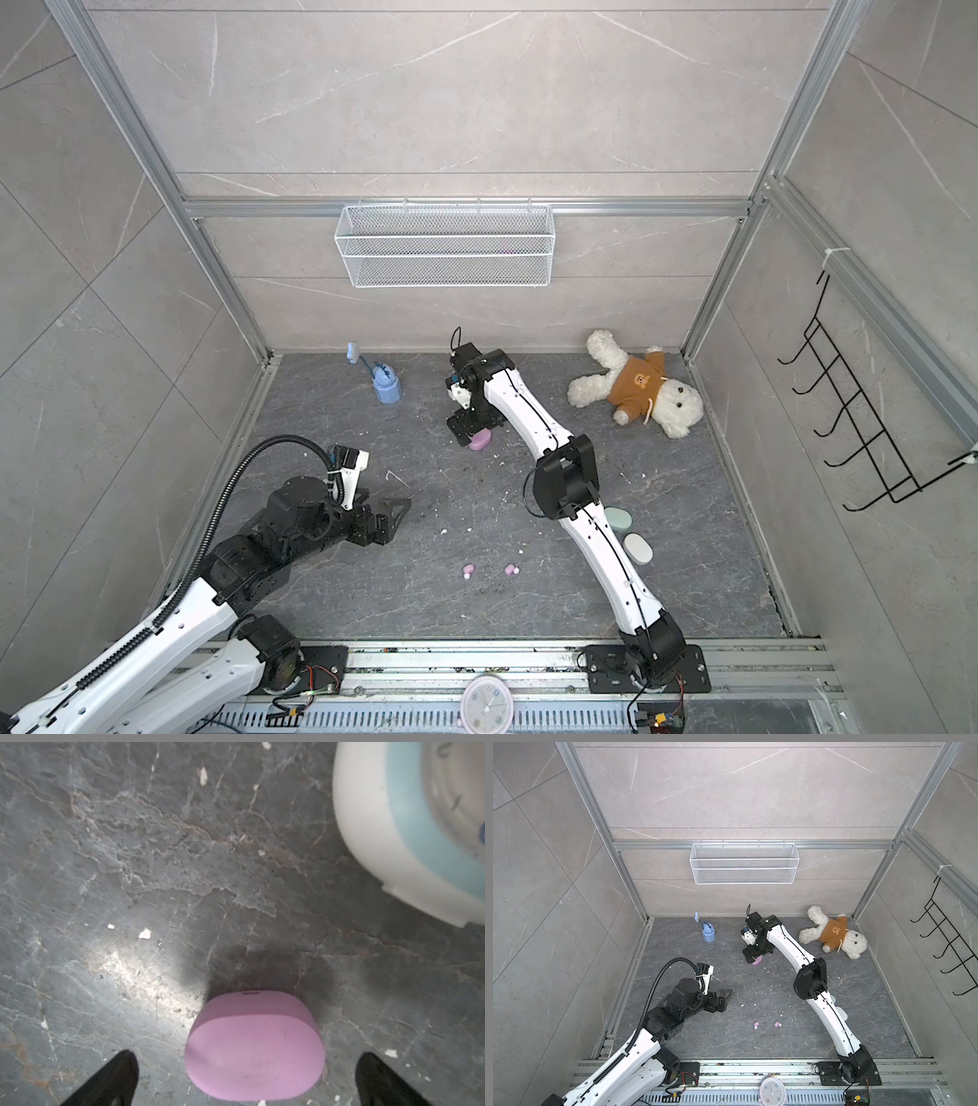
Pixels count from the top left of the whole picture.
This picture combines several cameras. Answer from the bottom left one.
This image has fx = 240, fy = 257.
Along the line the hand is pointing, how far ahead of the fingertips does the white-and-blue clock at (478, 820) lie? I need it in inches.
0.5 in along the approach axis.
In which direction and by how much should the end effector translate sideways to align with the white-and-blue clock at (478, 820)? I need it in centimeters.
Roughly 6.8 cm to the right for the white-and-blue clock at (478, 820).
